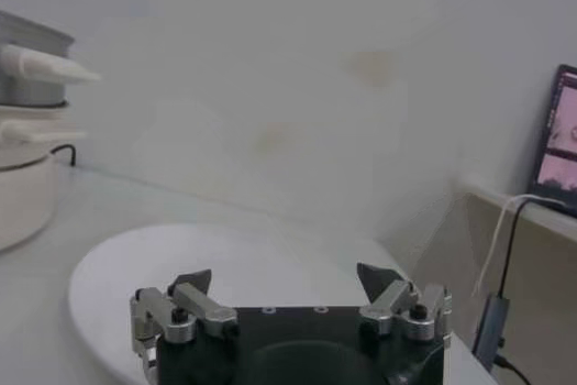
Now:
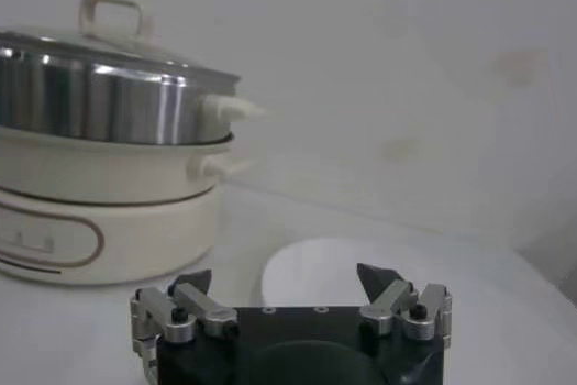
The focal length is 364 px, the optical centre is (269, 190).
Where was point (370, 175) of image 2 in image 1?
[244, 165]
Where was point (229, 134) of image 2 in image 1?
[62, 102]
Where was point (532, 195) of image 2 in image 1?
[390, 187]
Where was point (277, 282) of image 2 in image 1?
[102, 267]
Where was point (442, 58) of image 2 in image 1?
[310, 52]
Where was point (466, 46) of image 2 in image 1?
[332, 43]
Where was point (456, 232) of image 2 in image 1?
[325, 223]
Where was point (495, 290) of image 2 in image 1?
[344, 273]
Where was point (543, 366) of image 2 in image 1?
hidden
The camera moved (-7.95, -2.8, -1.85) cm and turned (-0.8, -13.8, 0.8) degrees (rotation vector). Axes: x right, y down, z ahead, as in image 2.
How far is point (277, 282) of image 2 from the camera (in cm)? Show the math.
Match in image 1: (102, 267)
Lens distortion: small
With the camera's turn undone = (102, 267) rotated by (0.8, 13.8, -0.8) degrees = (201, 258)
Shift in x = 201 - 277 = -76 px
Pixels from centre = 201 - 269 = -68 px
Depth = (focal length * move right - pixels from centre * move ahead) / shift = (364 * (-7.95) - (-68) * (-1.85)) / (-76) = (-2893.8 - 125.8) / (-76) = -3019.6 / (-76) = 39.7 cm
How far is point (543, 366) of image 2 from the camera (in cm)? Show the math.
Match in image 1: hidden, so can't triangulate
Depth by eye ≈ 35.5 cm
